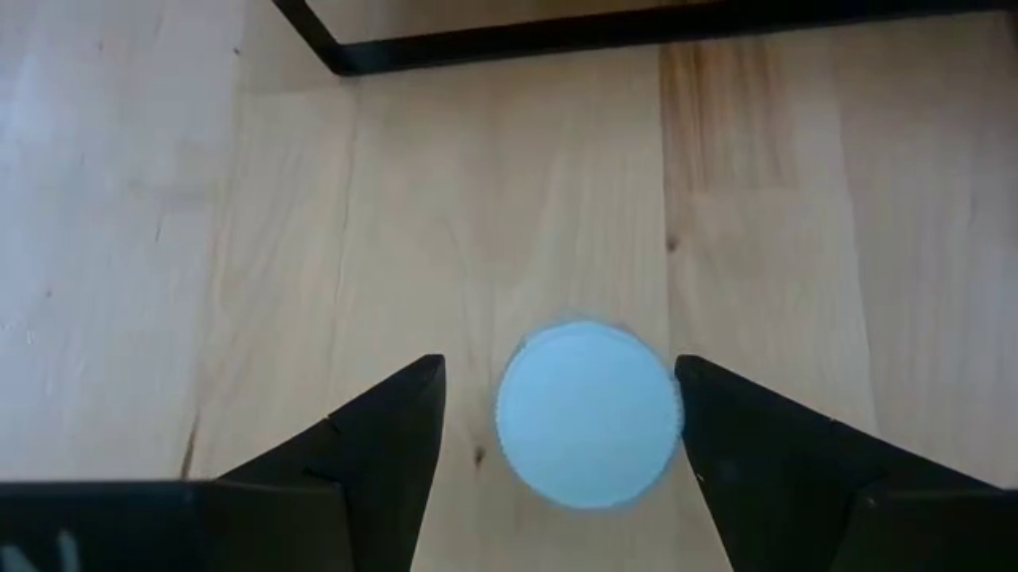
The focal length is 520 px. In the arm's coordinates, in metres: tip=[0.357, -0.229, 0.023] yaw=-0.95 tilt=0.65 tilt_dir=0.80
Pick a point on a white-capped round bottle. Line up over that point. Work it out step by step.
White-capped round bottle: at (589, 415)
Going straight down, the gripper lands at: (561, 380)
Offset right in the picture ≈ 0.006 m
Offset up in the picture ≈ -0.009 m
Picture right, in the arm's axes = (cos(yaw), sin(yaw)) = (cos(-0.95), sin(-0.95)) = (0.582, -0.813)
Picture up, in the arm's axes = (-sin(yaw), cos(yaw)) = (0.813, 0.582)
Move = offset right * picture right + offset up * picture up = 0.006 * (0.582, -0.813) + (-0.009) * (0.813, 0.582) = (-0.004, -0.010) m
Goal = tip + move = (0.357, -0.229) + (-0.004, -0.010) = (0.353, -0.239) m
Length of the move = sqrt((-0.004)^2 + (-0.010)^2) = 0.011 m
Lined up before the move (within 0.02 m)? 0.011 < 0.02, so yes
